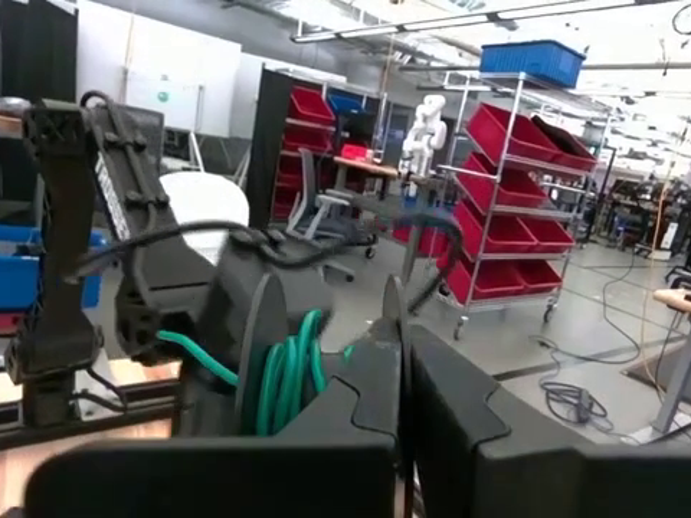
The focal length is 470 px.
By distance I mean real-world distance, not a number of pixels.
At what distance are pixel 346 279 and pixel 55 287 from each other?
11.118 feet

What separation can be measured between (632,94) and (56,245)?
224.58 inches

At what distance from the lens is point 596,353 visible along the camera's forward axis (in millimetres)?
3242

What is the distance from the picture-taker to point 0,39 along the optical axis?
3278mm

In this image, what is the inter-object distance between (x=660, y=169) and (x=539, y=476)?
591.7 cm

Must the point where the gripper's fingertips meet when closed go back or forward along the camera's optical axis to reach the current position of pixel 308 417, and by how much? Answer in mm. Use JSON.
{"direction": "back", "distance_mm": 46}

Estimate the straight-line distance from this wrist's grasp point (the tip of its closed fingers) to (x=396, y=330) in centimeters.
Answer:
1.1

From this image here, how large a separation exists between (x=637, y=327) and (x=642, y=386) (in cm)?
115.5

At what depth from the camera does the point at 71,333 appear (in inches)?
21.50

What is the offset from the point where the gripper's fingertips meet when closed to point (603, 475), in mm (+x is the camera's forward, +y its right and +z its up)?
(-74, 6, 2)

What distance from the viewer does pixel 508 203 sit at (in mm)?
3036

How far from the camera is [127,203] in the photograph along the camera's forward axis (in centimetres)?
35.9

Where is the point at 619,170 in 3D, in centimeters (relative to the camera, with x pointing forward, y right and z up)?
(501.3, 301.2, 97.2)

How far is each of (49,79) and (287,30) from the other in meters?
2.580

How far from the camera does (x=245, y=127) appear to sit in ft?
16.070

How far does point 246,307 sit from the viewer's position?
0.777 ft

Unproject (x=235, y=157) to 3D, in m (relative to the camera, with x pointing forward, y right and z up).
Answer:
(4.930, -1.154, 1.066)

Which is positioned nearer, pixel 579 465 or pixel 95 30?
pixel 579 465

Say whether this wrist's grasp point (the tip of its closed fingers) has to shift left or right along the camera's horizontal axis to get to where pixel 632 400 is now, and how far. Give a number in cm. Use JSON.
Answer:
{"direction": "right", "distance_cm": 166.0}

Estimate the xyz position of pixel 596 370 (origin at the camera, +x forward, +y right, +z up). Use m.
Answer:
(2.964, 1.632, -0.725)

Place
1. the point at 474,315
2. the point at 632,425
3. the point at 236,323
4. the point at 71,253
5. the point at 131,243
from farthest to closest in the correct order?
the point at 474,315 > the point at 632,425 > the point at 71,253 > the point at 131,243 > the point at 236,323

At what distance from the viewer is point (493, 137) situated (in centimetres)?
294.9

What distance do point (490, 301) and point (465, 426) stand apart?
10.893 ft

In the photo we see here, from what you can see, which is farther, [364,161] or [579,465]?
[364,161]

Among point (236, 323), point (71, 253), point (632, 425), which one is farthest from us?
point (632, 425)

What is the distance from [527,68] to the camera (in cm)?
279.5

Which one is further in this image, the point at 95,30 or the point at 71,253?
the point at 95,30
